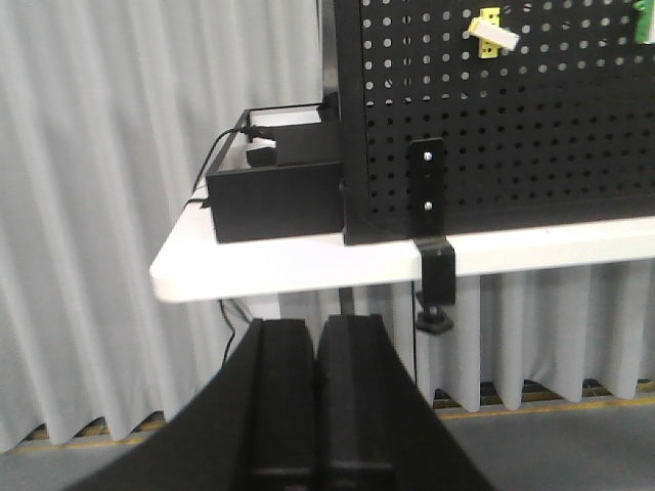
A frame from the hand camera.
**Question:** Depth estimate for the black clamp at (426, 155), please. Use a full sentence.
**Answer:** Looking through the camera, the black clamp at (426, 155) is about 17.4 inches away.

